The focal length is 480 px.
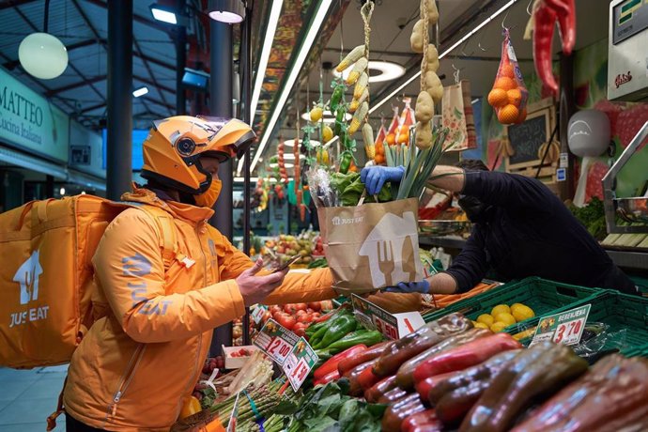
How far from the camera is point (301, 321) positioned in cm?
322

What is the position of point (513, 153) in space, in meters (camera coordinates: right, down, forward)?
(3.56, -1.17, 9.02)

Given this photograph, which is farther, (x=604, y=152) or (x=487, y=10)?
(x=604, y=152)

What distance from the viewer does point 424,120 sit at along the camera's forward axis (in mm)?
2119

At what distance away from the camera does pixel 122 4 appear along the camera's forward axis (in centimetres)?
561

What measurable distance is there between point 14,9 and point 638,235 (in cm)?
1210

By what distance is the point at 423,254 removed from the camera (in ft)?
13.0

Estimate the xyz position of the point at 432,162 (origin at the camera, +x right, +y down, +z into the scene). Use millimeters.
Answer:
(442, -216, 1954)

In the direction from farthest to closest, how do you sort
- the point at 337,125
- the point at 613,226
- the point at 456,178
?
the point at 613,226, the point at 337,125, the point at 456,178

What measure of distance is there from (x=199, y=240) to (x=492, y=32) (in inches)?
206

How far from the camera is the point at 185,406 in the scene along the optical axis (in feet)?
7.65

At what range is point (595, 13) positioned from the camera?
18.9 ft

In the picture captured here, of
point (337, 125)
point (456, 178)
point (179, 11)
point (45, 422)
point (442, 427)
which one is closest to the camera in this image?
point (442, 427)

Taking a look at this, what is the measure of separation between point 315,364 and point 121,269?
91cm

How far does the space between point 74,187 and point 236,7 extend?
2040 centimetres

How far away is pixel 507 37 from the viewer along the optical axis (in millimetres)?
3094

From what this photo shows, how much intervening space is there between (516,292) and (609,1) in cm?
442

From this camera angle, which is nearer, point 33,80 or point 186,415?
point 186,415

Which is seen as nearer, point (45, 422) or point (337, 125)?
point (337, 125)

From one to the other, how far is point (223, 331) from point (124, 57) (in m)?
3.74

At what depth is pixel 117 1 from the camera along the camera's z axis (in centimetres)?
557

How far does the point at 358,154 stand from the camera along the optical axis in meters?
13.7

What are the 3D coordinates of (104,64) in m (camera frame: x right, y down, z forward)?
(-7.22, -4.99, 15.79)
